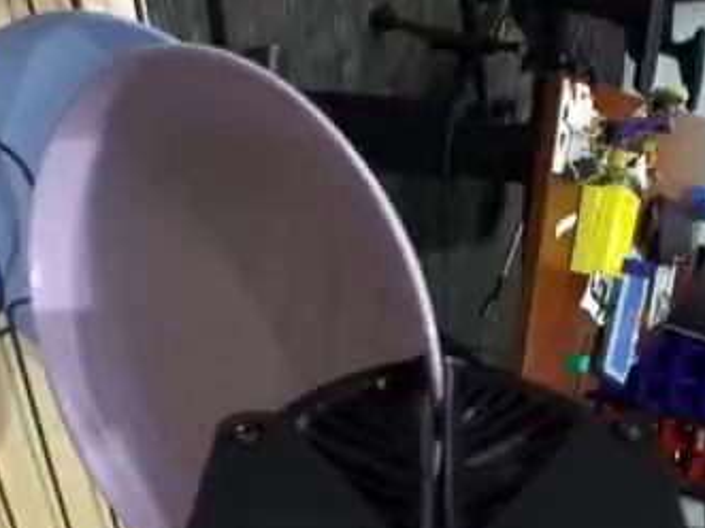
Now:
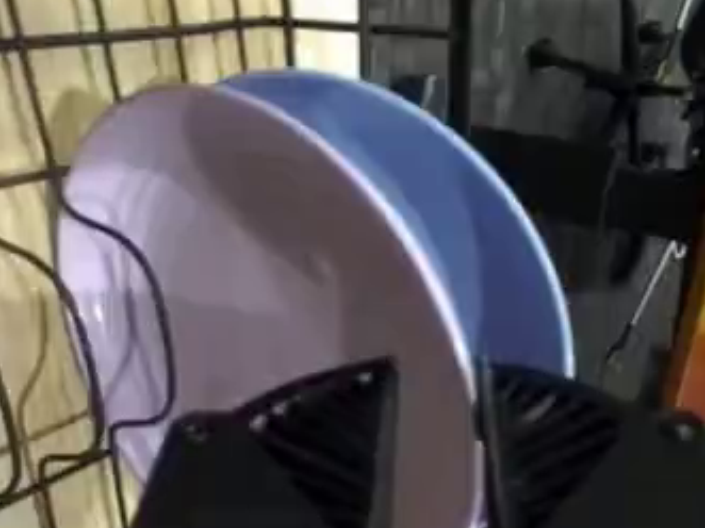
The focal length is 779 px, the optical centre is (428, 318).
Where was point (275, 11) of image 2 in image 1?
out of view
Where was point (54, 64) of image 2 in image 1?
out of view
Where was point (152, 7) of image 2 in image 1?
out of view
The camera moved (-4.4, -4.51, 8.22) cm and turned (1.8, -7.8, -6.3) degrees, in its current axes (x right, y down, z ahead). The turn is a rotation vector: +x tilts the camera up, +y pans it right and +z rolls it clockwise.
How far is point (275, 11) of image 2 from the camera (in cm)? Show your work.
Same point in image 1: out of view, so can't triangulate
Depth by eye ~ 32.7 cm
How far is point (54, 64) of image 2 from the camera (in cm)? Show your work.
Same point in image 1: out of view, so can't triangulate
Depth by eye ~ 26.2 cm
